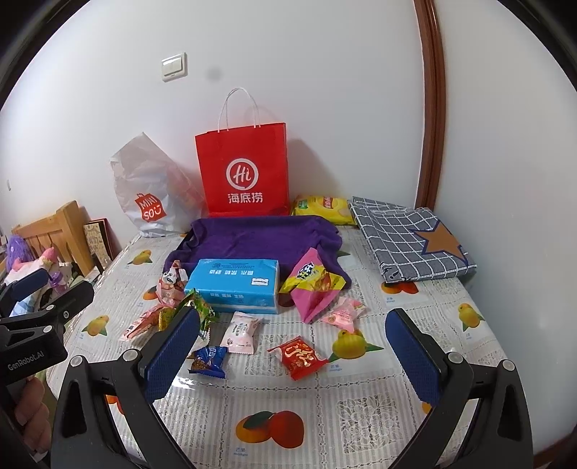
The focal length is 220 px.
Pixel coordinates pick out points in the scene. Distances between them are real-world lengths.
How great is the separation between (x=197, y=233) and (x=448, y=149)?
2.507 ft

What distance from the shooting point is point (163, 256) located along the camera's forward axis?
1.646 ft

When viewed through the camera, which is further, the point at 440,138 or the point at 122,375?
the point at 440,138

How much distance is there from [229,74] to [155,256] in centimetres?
55.2

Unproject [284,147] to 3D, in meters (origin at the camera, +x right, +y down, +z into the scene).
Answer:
(-0.020, -0.229, 0.485)

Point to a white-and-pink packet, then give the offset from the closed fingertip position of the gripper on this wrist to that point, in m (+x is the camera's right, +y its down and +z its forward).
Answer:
(240,332), offset (-0.079, 0.092, 0.177)

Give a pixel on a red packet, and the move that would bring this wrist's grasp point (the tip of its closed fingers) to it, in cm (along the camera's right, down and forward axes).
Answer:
(299, 357), offset (0.7, 11.1, 13.8)

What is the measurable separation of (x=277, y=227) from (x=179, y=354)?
1.686 feet

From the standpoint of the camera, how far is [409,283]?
0.403 metres

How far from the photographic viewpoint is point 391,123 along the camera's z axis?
0.557 meters

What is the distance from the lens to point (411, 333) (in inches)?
3.14

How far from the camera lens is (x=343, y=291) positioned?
15.68 inches

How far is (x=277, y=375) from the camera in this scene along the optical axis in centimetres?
26.4

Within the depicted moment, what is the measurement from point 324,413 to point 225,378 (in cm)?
14.1

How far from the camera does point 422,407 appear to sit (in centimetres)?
19.8

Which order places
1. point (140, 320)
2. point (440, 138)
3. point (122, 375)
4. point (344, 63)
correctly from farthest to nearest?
point (440, 138)
point (344, 63)
point (140, 320)
point (122, 375)

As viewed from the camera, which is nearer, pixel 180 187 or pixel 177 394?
pixel 177 394

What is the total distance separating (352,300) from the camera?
34.0cm

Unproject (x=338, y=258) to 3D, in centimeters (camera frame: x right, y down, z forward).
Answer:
(9.8, 2.8, 47.5)

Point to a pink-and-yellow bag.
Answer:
(312, 285)
